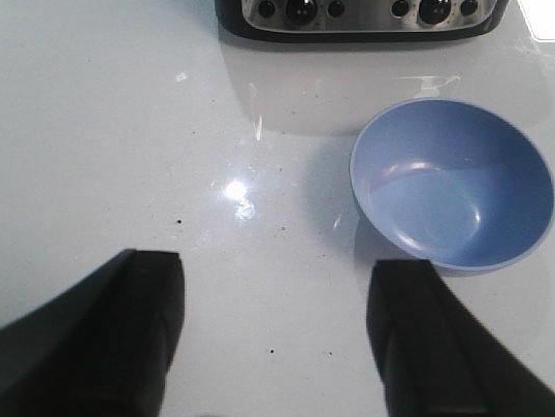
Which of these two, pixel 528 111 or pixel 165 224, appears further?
pixel 528 111

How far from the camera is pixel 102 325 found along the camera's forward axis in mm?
91

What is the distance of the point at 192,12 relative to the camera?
0.491 metres

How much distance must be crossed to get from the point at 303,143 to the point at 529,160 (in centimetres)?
16.7

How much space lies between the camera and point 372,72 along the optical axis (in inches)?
17.85

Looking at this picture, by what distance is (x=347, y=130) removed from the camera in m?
0.421

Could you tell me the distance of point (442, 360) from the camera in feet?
0.273

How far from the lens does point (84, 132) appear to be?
0.418 meters

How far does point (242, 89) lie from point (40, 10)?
0.225 meters

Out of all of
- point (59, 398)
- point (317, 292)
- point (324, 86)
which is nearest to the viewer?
point (59, 398)

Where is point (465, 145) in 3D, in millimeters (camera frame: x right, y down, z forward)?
(142, -48, 380)

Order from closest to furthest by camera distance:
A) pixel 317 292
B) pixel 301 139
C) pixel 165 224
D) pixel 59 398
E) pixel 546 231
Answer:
pixel 59 398 → pixel 546 231 → pixel 317 292 → pixel 165 224 → pixel 301 139

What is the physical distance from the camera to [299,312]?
1.134ft

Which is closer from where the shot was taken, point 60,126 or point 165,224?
point 165,224

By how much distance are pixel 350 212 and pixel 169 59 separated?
22.2 cm

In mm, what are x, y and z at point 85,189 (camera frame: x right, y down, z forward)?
(-148, -15, 392)

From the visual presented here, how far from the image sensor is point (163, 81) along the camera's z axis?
44.7 cm

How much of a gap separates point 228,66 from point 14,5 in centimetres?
22.8

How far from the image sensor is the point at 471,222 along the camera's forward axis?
0.373m

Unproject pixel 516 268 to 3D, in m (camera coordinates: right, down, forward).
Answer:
(0.169, 0.042, 0.362)

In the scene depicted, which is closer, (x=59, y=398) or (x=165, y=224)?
(x=59, y=398)

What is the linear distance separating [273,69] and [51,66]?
0.659 feet
